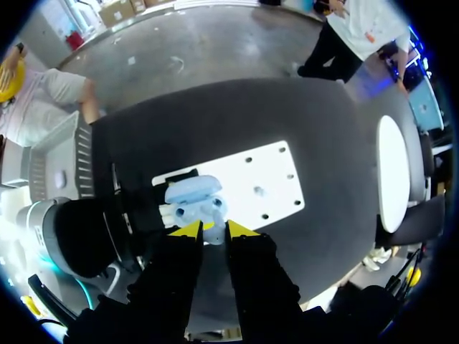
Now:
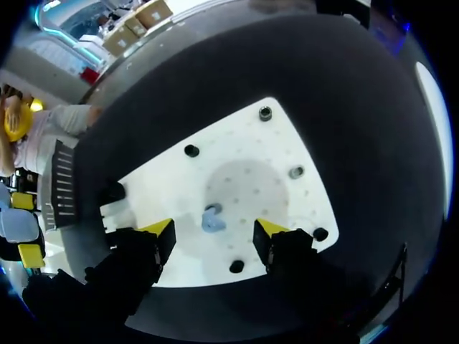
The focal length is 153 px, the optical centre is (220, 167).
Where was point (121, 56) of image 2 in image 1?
[111, 28]
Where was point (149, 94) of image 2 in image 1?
[209, 109]
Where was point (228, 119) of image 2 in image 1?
[266, 147]
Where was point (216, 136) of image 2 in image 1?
[260, 155]
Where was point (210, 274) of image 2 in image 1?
[252, 223]
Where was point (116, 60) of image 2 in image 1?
[105, 31]
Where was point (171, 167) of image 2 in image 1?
[235, 166]
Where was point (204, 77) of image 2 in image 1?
[251, 115]
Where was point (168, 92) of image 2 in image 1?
[227, 115]
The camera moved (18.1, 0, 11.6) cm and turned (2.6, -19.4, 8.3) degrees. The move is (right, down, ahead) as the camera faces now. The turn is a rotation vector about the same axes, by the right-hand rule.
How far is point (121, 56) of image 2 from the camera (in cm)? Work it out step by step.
Match in image 1: (111, 28)
Lens distortion: too large to triangulate
Estimated depth: about 169.7 cm
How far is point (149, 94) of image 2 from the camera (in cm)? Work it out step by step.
Match in image 1: (209, 109)
Lens distortion: too large to triangulate
Estimated depth: about 20.3 cm
